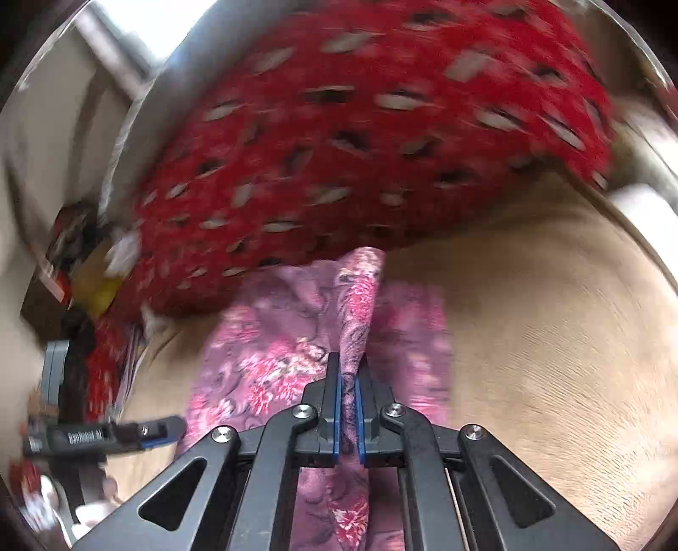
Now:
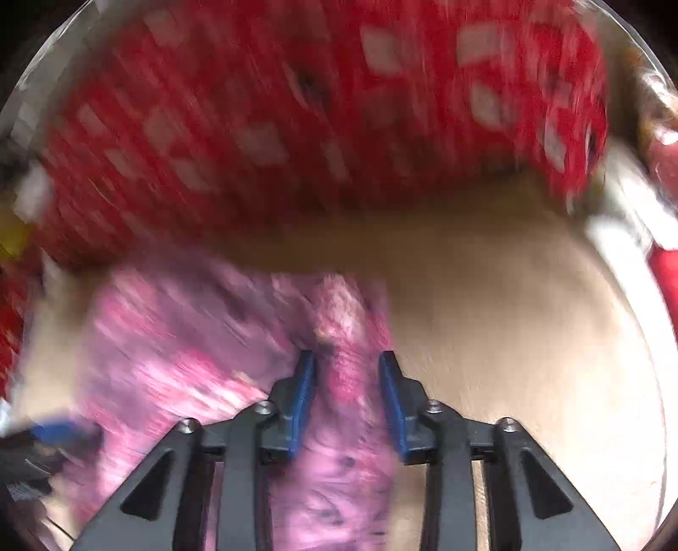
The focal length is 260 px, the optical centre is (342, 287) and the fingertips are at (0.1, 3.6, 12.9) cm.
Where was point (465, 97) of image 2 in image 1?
[473, 110]
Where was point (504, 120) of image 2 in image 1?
[512, 118]
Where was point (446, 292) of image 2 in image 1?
[488, 280]
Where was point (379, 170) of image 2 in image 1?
[423, 190]
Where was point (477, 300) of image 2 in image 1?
[514, 282]
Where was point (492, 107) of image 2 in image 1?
[497, 110]
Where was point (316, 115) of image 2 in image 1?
[359, 157]
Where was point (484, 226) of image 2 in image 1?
[519, 219]
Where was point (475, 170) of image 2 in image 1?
[504, 170]
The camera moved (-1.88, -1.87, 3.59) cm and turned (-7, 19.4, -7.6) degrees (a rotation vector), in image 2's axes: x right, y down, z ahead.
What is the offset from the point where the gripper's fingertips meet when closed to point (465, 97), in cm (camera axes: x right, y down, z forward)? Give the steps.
In image 1: (473, 110)
Lens distortion: too large to triangulate
Depth by eye: about 14.6 cm
Right of the camera: about 9.7 cm
Down from the camera: about -15.0 cm
From the fingertips = (right, down, depth) - fingertips = (9.7, -15.0, 14.6) - (0.1, 3.6, 12.9) = (9.6, -18.6, 1.7) cm
Between the fingers? no
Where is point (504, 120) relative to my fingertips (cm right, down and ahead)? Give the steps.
In image 1: (512, 118)
Lens distortion: too large to triangulate
Depth by eye: about 15.3 cm
Right of the camera: about 13.6 cm
Down from the camera: about -14.1 cm
From the fingertips = (right, down, depth) - fingertips = (13.6, -14.1, 15.3) - (0.1, 3.6, 12.9) = (13.5, -17.7, 2.4) cm
Between the fingers? no
